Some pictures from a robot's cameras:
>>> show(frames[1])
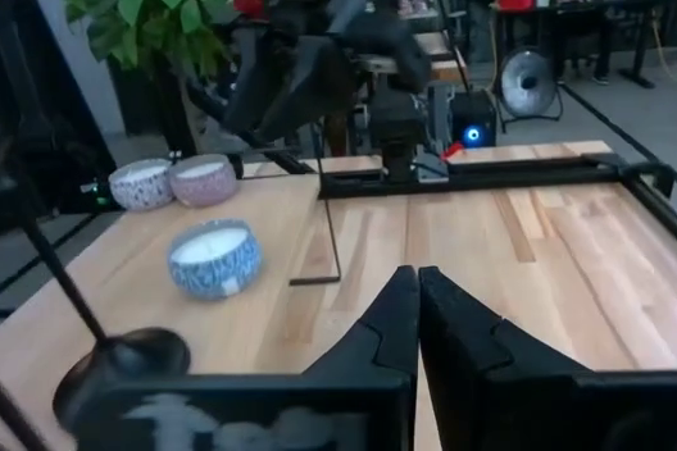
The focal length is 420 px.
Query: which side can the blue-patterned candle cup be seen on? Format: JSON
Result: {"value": "left"}
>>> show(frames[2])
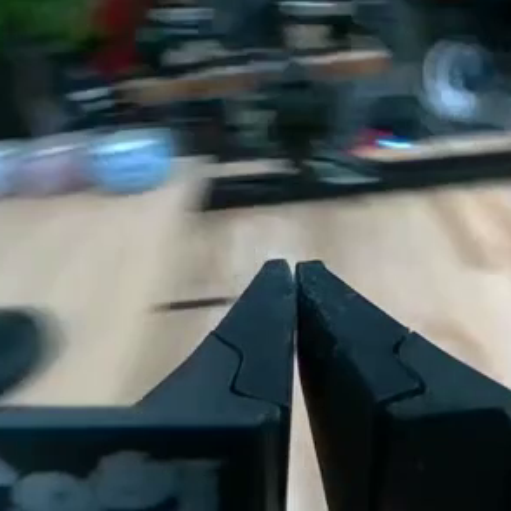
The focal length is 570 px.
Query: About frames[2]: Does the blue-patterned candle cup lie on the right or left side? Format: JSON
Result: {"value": "left"}
